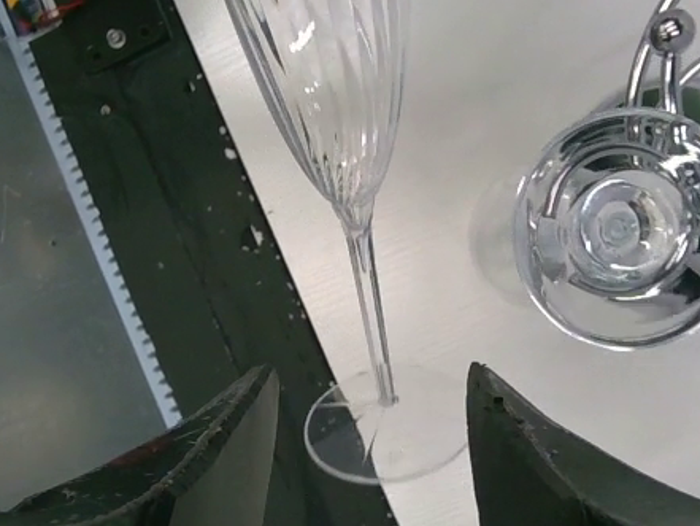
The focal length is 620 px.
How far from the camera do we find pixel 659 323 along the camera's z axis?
0.585ft

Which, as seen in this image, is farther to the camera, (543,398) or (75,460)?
(75,460)

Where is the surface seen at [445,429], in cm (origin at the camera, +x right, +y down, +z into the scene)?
(6.8, 11.8, 43.4)

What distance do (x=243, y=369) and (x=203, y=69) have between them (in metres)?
0.223

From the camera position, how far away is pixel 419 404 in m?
0.437

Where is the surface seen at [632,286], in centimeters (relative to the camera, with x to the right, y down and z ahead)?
(8.4, 0.7, 18.1)

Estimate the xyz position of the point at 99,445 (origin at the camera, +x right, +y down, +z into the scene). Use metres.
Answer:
(-0.187, 0.137, 0.468)

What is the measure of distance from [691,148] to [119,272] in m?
0.402

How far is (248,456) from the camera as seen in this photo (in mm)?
114

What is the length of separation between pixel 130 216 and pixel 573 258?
0.369 metres

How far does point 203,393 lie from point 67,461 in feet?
0.395

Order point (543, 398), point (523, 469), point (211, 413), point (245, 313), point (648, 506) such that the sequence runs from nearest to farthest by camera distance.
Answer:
point (648, 506) → point (523, 469) → point (211, 413) → point (543, 398) → point (245, 313)

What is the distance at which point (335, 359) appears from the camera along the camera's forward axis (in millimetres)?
448

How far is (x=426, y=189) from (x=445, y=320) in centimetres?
9.3

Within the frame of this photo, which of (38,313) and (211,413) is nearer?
(211,413)

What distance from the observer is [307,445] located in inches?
17.52

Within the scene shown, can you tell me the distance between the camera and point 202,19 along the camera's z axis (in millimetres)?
476

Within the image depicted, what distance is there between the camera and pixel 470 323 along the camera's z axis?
435 mm

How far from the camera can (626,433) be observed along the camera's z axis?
414 mm

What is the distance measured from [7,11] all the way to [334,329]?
1.151 feet

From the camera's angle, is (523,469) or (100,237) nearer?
(523,469)

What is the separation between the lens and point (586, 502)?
69 millimetres

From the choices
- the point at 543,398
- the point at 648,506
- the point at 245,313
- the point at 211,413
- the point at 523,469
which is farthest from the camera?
the point at 245,313
